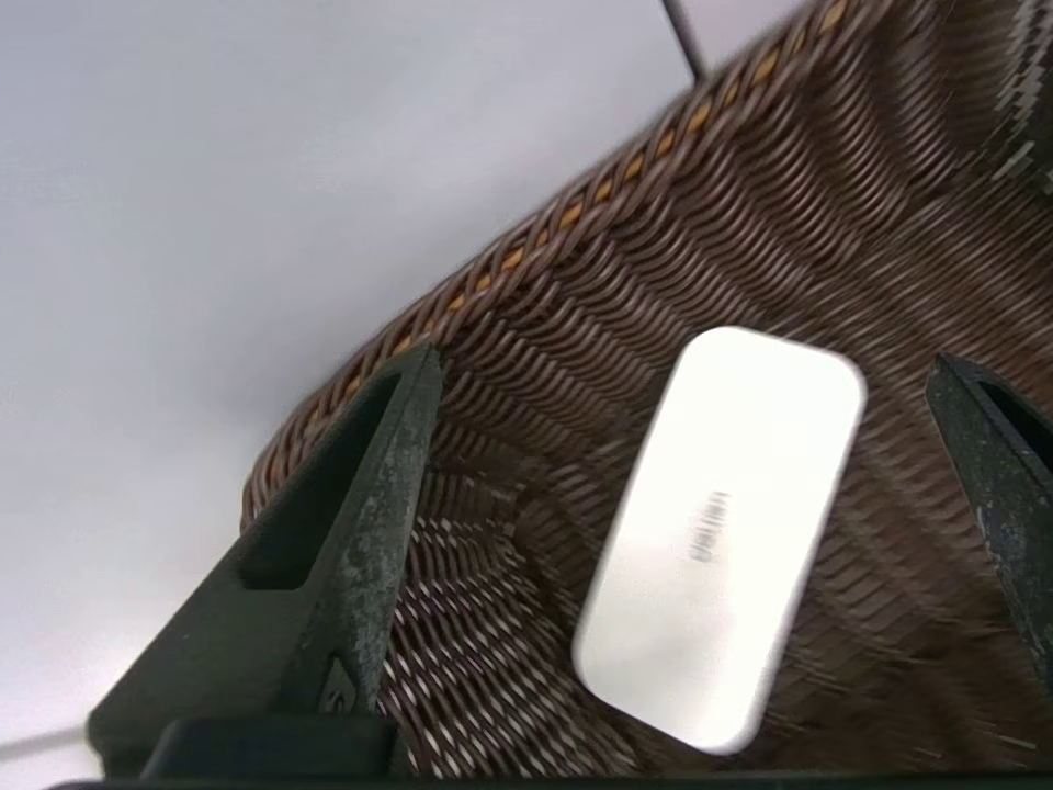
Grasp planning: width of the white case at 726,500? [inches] Approximately 2.4 inches.
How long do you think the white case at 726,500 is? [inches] It's about 5.1 inches long.
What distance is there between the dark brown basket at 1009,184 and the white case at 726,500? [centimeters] My estimate is 14.8 centimeters.
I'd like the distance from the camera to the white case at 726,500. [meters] I'd estimate 0.223 meters.
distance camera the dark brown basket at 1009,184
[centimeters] Roughly 24.3 centimeters from the viewpoint.
